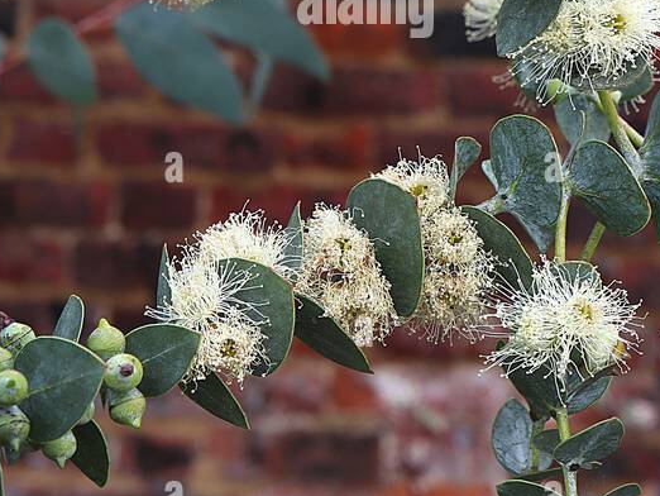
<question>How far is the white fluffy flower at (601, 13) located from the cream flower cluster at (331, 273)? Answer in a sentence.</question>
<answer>That's roughly 14.2 centimeters.</answer>
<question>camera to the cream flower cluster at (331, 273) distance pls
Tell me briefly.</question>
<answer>Somewhere near 84.0 centimeters.</answer>
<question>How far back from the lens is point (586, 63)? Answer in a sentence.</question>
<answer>Its depth is about 83.6 centimeters.</answer>
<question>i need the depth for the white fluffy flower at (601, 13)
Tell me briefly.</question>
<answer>Maybe 82.7 centimeters.</answer>
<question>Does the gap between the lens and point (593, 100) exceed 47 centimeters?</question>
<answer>Yes.</answer>
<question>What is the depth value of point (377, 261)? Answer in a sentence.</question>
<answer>I'd say 84.1 centimeters.</answer>
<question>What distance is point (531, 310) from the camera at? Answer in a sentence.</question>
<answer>The camera is 83.4 centimeters from point (531, 310).</answer>
